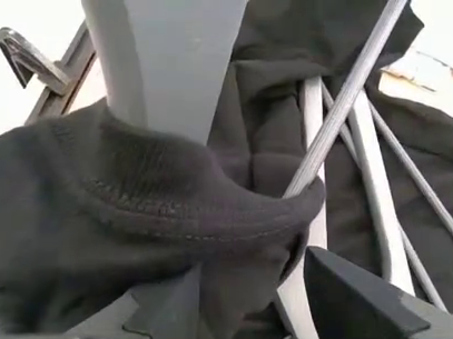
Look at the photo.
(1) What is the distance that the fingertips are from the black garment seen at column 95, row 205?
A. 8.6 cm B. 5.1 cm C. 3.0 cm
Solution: B. 5.1 cm
